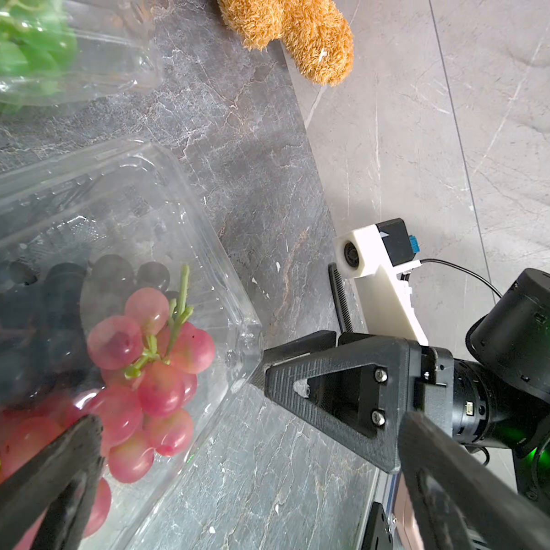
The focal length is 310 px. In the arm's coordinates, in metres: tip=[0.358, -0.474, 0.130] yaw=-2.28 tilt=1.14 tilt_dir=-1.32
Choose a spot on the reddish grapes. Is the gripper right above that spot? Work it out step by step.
Reddish grapes: at (145, 382)
Where the gripper would land: (137, 424)
Error right in the picture ≈ 0.001 m
Error up in the picture ≈ 0.017 m
Picture right, in the arm's axes = (cos(yaw), sin(yaw)) = (cos(-2.28), sin(-2.28)) = (-0.651, -0.759)
Picture up, in the arm's axes = (-sin(yaw), cos(yaw)) = (0.759, -0.651)
Move = error right × picture right + error up × picture up = 0.001 × (-0.651, -0.759) + 0.017 × (0.759, -0.651) = (0.012, -0.012) m
Target = tip + move = (0.358, -0.474) + (0.012, -0.012) = (0.370, -0.486) m
Length of the move = √(0.012² + (-0.012)²) = 0.017 m
Lined up (within 0.02 m)? 0.017 < 0.02, so yes
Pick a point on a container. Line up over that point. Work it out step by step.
Container: at (145, 200)
Where the gripper would land: (137, 424)
Error right in the picture ≈ 0.012 m
Error up in the picture ≈ 0.127 m
Picture right, in the arm's axes = (cos(yaw), sin(yaw)) = (cos(-2.28), sin(-2.28)) = (-0.651, -0.759)
Picture up, in the arm's axes = (-sin(yaw), cos(yaw)) = (0.759, -0.651)
Move = error right × picture right + error up × picture up = 0.012 × (-0.651, -0.759) + 0.127 × (0.759, -0.651) = (0.089, -0.092) m
Target = tip + move = (0.358, -0.474) + (0.089, -0.092) = (0.447, -0.566) m
Length of the move = √(0.089² + (-0.092)²) = 0.128 m
Lined up to begin with (within 0.02 m)? 0.128 ≥ 0.02, so no
